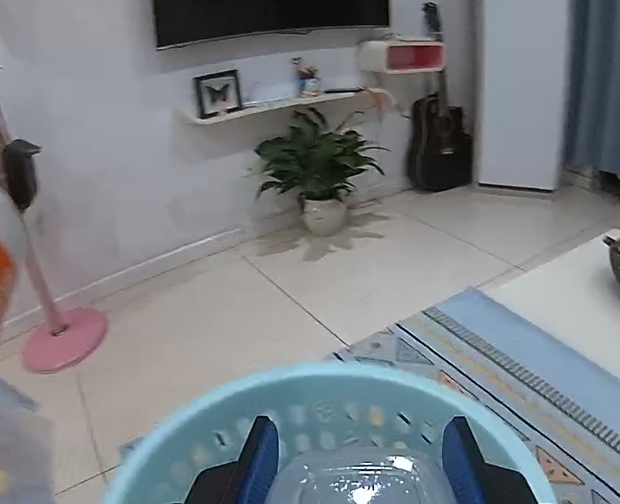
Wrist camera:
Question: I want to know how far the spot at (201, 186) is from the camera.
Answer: 187 cm

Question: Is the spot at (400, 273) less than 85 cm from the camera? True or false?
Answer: False

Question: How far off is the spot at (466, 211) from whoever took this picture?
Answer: 216 cm

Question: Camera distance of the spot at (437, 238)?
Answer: 193 cm

